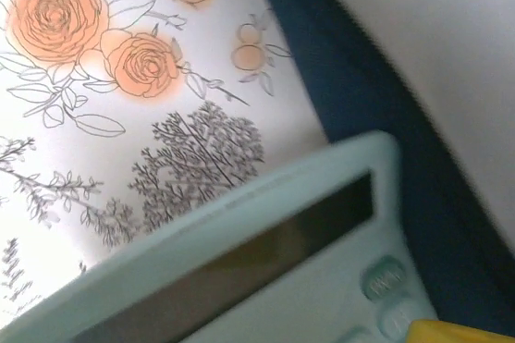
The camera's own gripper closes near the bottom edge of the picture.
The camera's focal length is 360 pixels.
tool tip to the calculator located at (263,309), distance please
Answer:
approx. 0.5in
